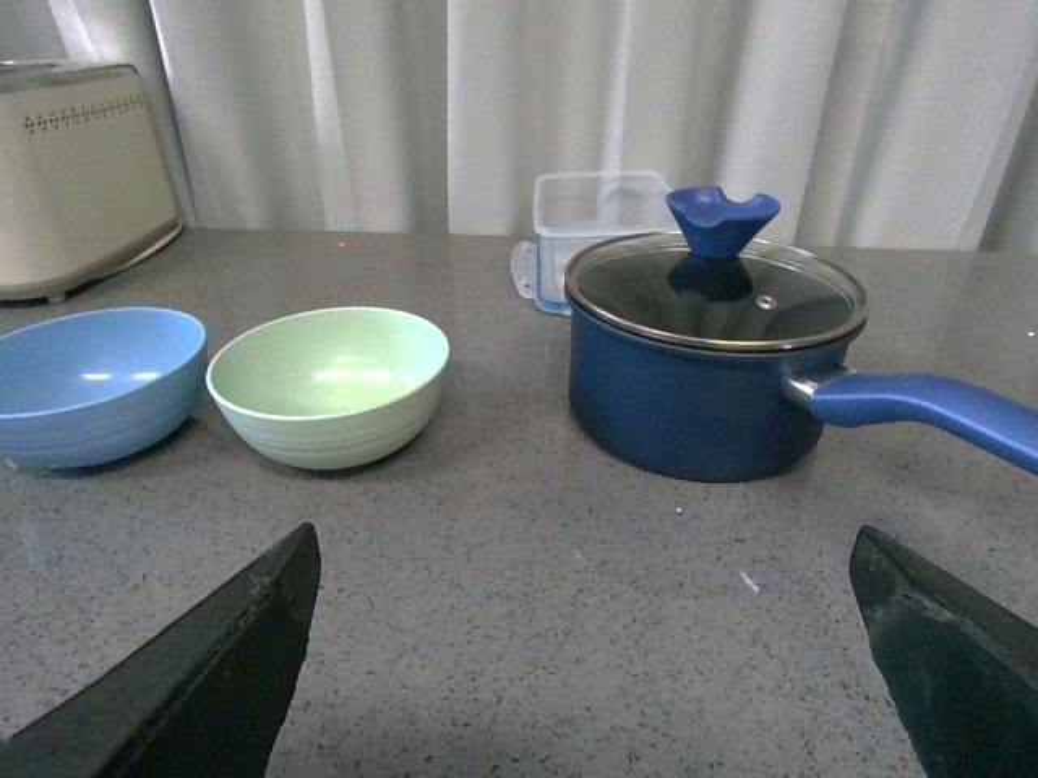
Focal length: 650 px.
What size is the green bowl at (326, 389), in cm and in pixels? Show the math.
True span ≈ 12.2 cm
Opposite edges: (210, 389), (441, 389)
Span in the image = 441 - 210 = 231 px
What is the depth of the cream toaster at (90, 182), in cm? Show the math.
True span ≈ 20.1 cm
Opposite edges: (90, 65), (90, 279)
Span in the image = 279 - 65 = 214 px
Distance from the camera = focal length * true span / span in the image = 650 * 20.1 / 214 = 61.1 cm
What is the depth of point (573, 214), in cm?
71.7
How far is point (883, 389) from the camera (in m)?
0.276
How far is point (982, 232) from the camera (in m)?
0.708
